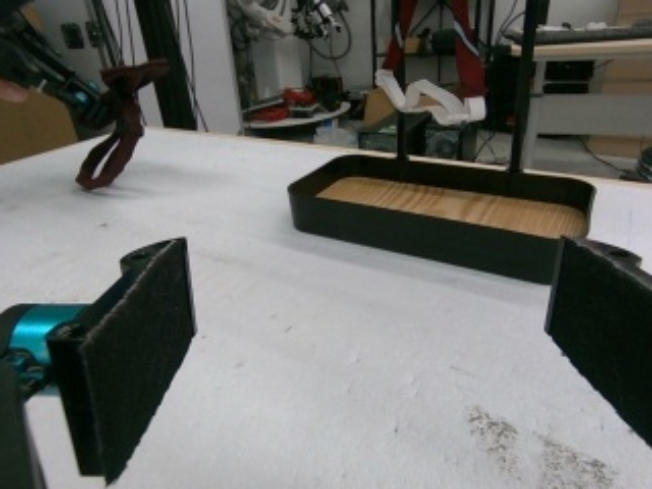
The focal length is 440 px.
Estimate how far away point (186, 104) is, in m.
1.440
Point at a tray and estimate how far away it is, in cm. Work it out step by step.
Position in the image: (449, 225)
Endpoints: (291, 198), (586, 234)
Span in the image = √((586 − 291)² + (234 − 198)²) = 297 px
Physical span ≈ 19.6 cm
Distance from the camera = focal length × physical span ÷ span in the image = 440 × 19.6 ÷ 297 = 29.0 cm
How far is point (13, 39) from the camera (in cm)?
37.7
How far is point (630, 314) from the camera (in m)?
0.076
